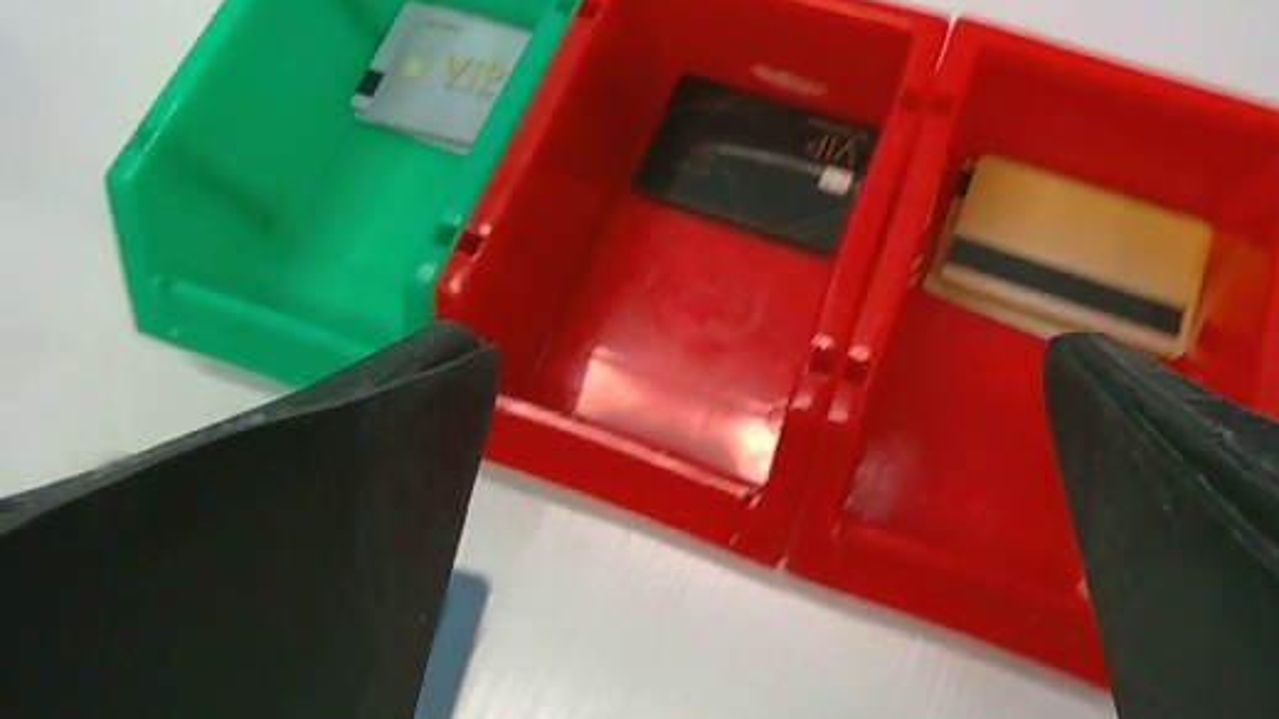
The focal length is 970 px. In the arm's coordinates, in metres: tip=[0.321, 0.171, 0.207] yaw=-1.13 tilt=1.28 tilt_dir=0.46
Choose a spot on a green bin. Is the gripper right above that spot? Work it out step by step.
Green bin: at (223, 212)
Going straight down, the gripper lands at: (795, 486)
Gap right in the image ≈ -0.207 m
Gap up in the image ≈ 0.099 m
Image right, in the arm's axes = (cos(yaw), sin(yaw)) = (cos(-1.13), sin(-1.13)) = (0.427, -0.904)
Image up, in the arm's axes = (-sin(yaw), cos(yaw)) = (0.904, 0.427)
Move = gap right × image right + gap up × image up = -0.207 × (0.427, -0.904) + 0.099 × (0.904, 0.427) = (0.001, 0.229) m
Goal = tip + move = (0.321, 0.171) + (0.001, 0.229) = (0.322, 0.400) m
Length of the move = √(0.001² + 0.229²) = 0.229 m
Lined up (within 0.02 m)? 0.229 ≥ 0.02, so no
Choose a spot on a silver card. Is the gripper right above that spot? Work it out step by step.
Silver card: at (444, 72)
Going straight down, the gripper lands at: (795, 486)
Gap right in the image ≈ -0.145 m
Gap up in the image ≈ 0.172 m
Image right, in the arm's axes = (cos(yaw), sin(yaw)) = (cos(-1.13), sin(-1.13)) = (0.427, -0.904)
Image up, in the arm's axes = (-sin(yaw), cos(yaw)) = (0.904, 0.427)
Move = gap right × image right + gap up × image up = -0.145 × (0.427, -0.904) + 0.172 × (0.904, 0.427) = (0.094, 0.205) m
Goal = tip + move = (0.321, 0.171) + (0.094, 0.205) = (0.415, 0.376) m
Length of the move = √(0.094² + 0.205²) = 0.226 m
Lined up (within 0.02 m)? 0.226 ≥ 0.02, so no
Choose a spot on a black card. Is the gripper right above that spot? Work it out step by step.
Black card: at (757, 163)
Going straight down, the gripper lands at: (795, 486)
Gap right in the image ≈ -0.016 m
Gap up in the image ≈ 0.130 m
Image right, in the arm's axes = (cos(yaw), sin(yaw)) = (cos(-1.13), sin(-1.13)) = (0.427, -0.904)
Image up, in the arm's axes = (-sin(yaw), cos(yaw)) = (0.904, 0.427)
Move = gap right × image right + gap up × image up = -0.016 × (0.427, -0.904) + 0.130 × (0.904, 0.427) = (0.111, 0.070) m
Goal = tip + move = (0.321, 0.171) + (0.111, 0.070) = (0.432, 0.241) m
Length of the move = √(0.111² + 0.070²) = 0.131 m
Lined up (within 0.02 m)? 0.131 ≥ 0.02, so no
